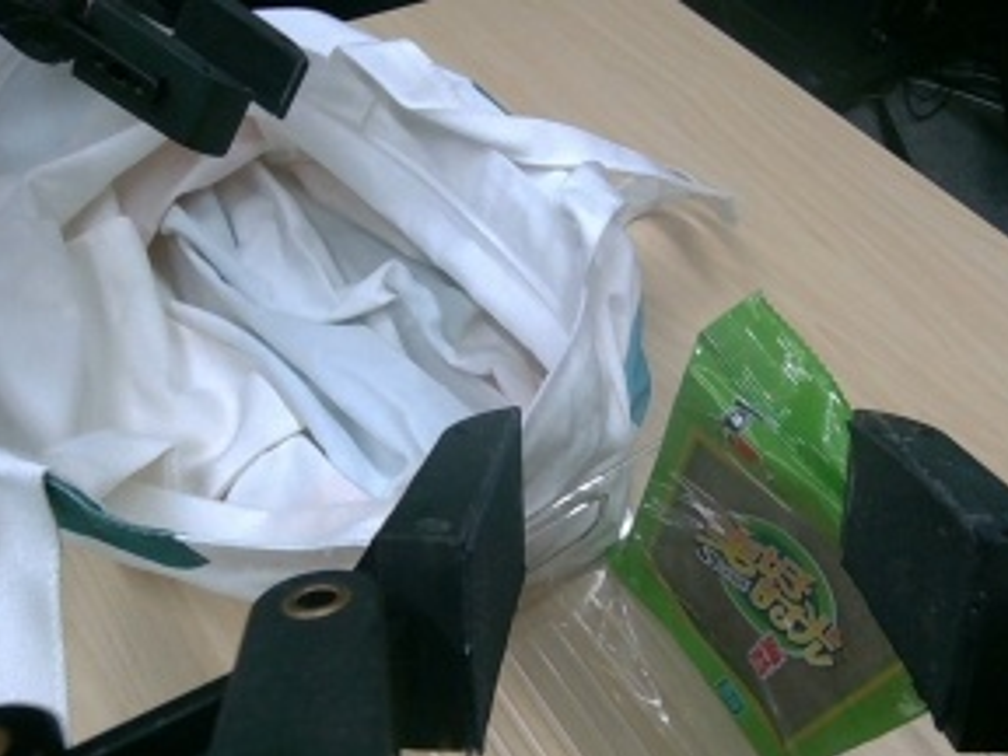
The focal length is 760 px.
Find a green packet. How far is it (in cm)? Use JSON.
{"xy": [722, 558], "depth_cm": 25.3}
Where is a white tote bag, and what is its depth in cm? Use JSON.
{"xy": [197, 334], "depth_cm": 34.7}
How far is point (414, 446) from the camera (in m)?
0.319
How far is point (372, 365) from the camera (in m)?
0.335
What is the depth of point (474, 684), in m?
0.075
